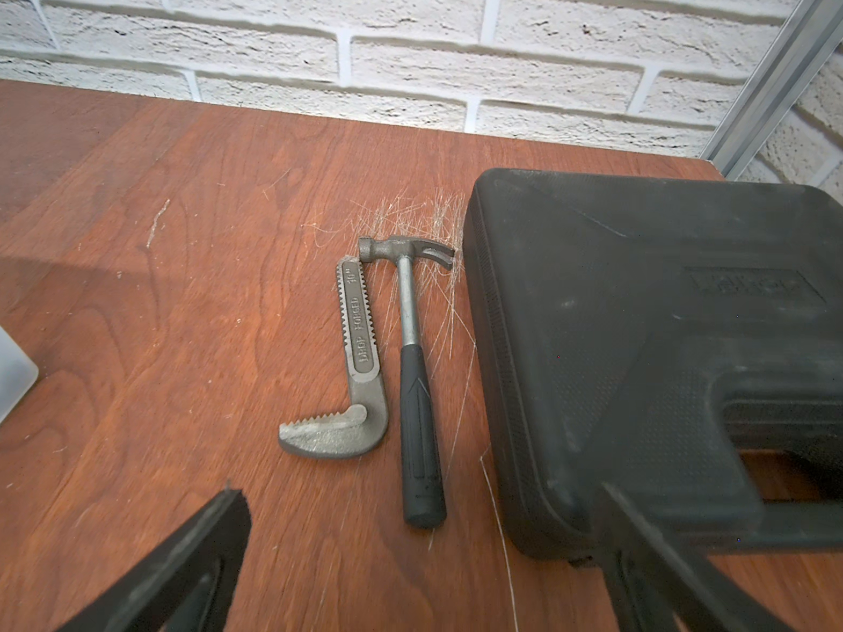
**Question:** How far are the gripper fingertips from the closed black plastic case seen at column 705, row 322? Answer in cm.
**Answer:** 14.1

**Question:** Please report the distance between the fingertips and the small hammer seen at column 409, row 344. Answer in cm.
**Answer:** 10.1

